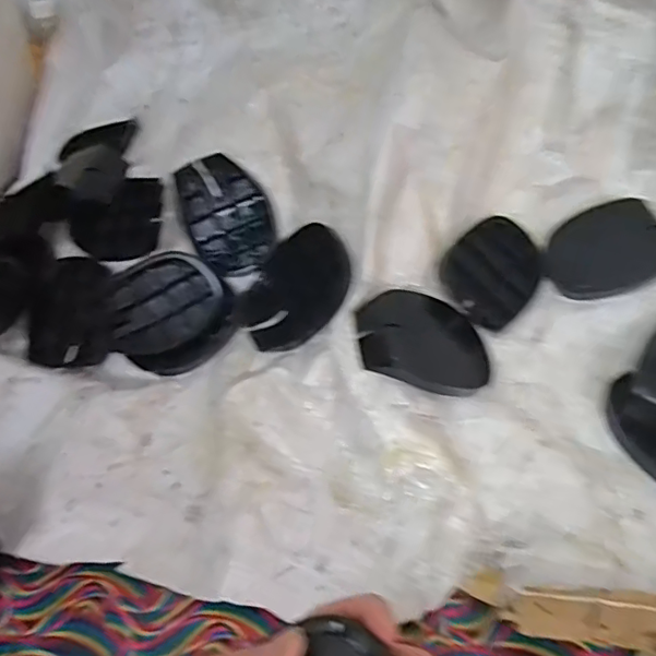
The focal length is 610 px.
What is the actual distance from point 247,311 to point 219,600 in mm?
262

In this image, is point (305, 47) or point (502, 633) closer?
point (502, 633)

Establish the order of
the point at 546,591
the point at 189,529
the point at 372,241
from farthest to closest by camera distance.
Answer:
1. the point at 372,241
2. the point at 189,529
3. the point at 546,591

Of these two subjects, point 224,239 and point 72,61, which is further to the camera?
point 72,61

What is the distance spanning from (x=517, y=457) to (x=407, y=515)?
0.103 meters

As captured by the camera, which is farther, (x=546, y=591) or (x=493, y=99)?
(x=493, y=99)

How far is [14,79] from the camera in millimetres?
808

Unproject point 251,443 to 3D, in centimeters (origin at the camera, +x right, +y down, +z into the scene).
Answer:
(-6.4, 9.6, 50.9)

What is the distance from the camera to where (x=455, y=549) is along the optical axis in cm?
46.2

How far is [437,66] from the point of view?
1.791ft

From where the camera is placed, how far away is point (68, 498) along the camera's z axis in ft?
1.539

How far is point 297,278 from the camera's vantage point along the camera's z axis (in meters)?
0.575

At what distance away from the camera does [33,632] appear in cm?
43.4

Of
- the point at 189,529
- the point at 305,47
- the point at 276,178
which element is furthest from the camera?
the point at 305,47

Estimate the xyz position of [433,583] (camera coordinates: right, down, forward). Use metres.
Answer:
(0.077, 0.186, 0.450)

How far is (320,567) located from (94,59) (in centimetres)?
70.5

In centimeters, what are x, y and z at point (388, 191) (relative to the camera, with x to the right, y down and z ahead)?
(5.3, -12.0, 54.1)

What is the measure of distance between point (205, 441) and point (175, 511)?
64 mm

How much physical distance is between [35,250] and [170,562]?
363 millimetres

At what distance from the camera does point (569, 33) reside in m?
0.596

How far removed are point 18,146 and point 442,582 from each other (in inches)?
29.76

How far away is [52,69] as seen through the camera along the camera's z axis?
80.6 centimetres

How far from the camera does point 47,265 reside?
24.72 inches
